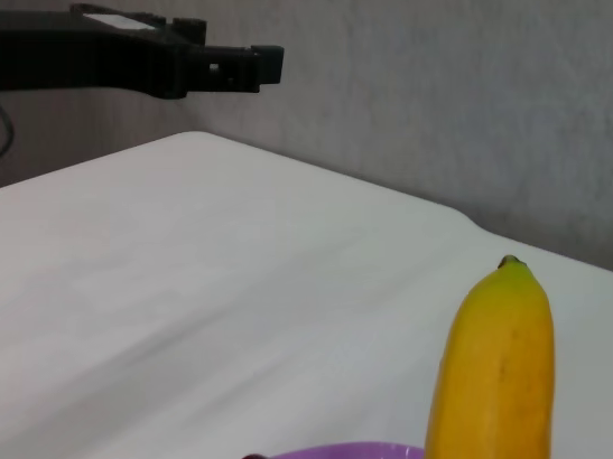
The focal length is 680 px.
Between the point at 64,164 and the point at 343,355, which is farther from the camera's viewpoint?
the point at 64,164

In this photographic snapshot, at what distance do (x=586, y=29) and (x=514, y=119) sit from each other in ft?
0.314

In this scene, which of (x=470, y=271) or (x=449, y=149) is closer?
(x=470, y=271)

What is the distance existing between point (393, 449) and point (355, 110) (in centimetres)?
42.9

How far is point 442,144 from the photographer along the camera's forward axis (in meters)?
0.651

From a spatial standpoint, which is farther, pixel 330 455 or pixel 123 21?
pixel 330 455

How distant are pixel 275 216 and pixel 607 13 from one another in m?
0.330

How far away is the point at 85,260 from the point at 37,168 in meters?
0.744

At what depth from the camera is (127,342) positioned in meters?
0.475

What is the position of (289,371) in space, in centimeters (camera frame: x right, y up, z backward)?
(-1.1, -9.3, -44.3)

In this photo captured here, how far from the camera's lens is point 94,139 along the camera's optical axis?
1.088 m

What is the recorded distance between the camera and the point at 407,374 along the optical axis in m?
0.437

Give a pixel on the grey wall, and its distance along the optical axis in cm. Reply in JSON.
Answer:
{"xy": [471, 84], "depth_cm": 60.4}

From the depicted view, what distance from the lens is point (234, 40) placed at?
31.06 inches

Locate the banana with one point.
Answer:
(492,397)

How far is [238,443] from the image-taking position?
385 mm

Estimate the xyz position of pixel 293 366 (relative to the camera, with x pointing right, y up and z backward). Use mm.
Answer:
(-9, -91, -447)

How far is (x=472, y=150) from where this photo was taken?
631 millimetres

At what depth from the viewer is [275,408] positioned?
1.347 feet
